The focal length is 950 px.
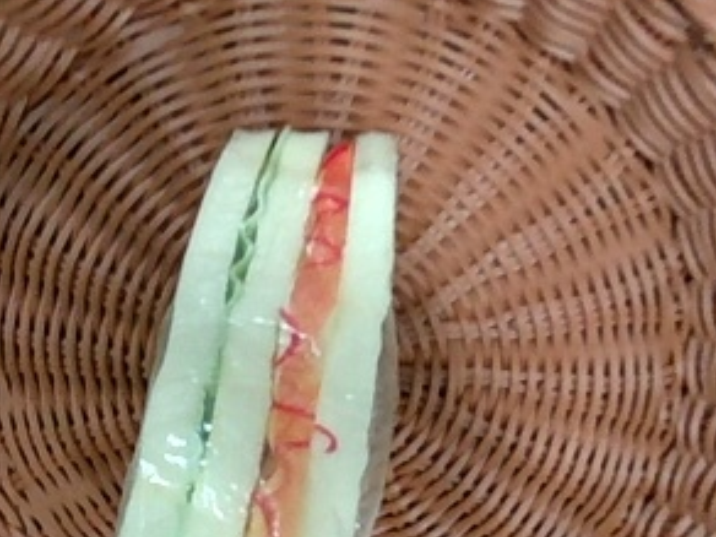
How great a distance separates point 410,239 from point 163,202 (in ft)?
0.238

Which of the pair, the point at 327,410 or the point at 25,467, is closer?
the point at 327,410

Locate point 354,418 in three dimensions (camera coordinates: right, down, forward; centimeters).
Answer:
(-0.1, 3.3, 20.9)

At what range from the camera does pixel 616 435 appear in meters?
0.282

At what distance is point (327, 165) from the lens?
0.802ft

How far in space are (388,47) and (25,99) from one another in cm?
10.4

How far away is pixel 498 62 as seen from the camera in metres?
0.268

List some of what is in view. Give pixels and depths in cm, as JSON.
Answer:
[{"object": "sandwich", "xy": [263, 449], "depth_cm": 20.3}, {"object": "basket", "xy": [631, 180], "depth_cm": 27.2}]

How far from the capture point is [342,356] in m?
0.215

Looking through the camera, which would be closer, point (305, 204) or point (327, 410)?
point (327, 410)

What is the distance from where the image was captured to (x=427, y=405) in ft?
0.919

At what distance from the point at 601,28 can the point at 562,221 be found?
0.054m

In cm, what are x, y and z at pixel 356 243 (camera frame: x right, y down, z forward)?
(0.0, -0.6, 23.0)

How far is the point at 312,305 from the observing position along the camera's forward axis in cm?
22.1

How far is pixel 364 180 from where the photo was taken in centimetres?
24.0

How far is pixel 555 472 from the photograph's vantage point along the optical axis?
0.282 m

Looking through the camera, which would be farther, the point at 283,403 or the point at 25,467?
the point at 25,467

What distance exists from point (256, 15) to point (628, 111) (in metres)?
0.107
